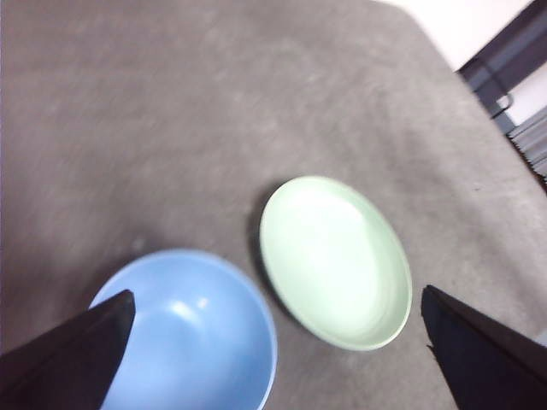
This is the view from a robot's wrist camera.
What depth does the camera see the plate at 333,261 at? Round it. Around 44 cm.
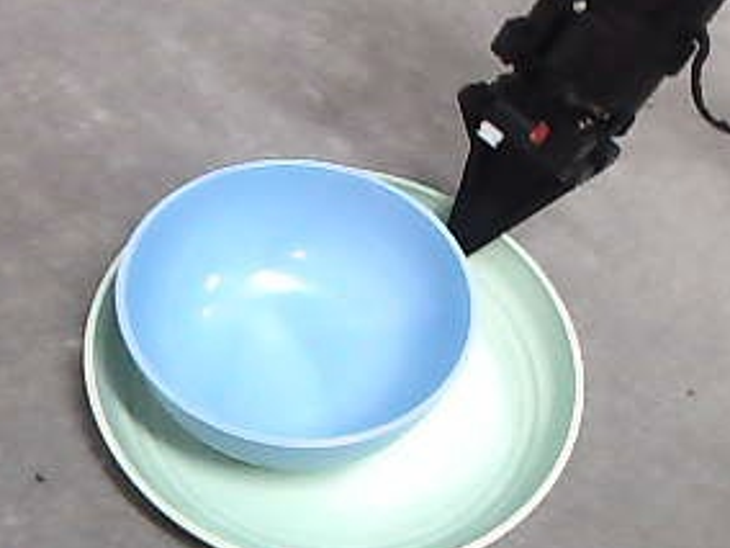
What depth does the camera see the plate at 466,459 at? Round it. Around 48 cm.
